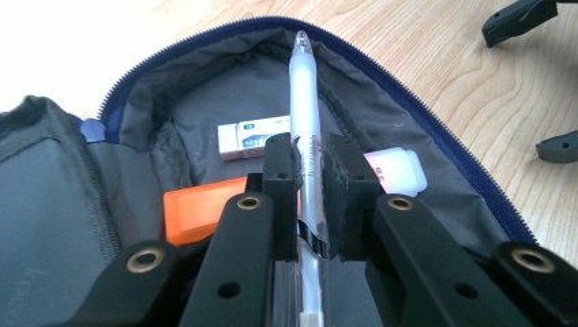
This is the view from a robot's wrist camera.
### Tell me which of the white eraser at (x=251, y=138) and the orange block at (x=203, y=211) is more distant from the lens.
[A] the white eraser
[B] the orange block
[A]

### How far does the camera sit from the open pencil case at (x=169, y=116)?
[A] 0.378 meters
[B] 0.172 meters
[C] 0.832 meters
[B]

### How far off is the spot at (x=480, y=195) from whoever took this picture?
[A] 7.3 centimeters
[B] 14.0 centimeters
[B]

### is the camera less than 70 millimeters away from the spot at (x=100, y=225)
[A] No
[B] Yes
[A]

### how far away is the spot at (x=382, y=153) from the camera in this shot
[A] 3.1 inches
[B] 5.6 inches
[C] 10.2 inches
[B]

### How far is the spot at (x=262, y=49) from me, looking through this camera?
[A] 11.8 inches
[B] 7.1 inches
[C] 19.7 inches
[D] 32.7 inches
[B]

